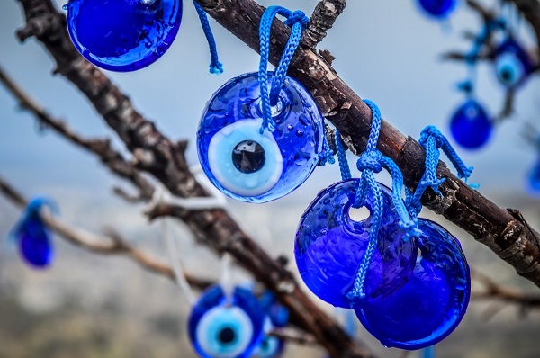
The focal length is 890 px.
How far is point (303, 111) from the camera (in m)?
0.347
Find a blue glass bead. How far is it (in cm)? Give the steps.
Location: (255, 149)
Edges: (200, 159), (322, 119)
Size in the image = sqrt((322 - 200)**2 + (159 - 119)**2) = 128 px
Actual size ~ 5.0 cm
Distance = focal length * actual size / size in the image = 890 * 5.0 / 128 = 34.8 cm
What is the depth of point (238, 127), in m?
0.344
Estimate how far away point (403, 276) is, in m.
0.362
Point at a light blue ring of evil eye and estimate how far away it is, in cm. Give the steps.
Location: (228, 166)
Edges: (221, 129), (268, 190)
Size in the image = sqrt((268 - 221)**2 + (190 - 129)**2) = 77 px
Actual size ~ 3.0 cm
Distance = focal length * actual size / size in the image = 890 * 3.0 / 77 = 34.7 cm
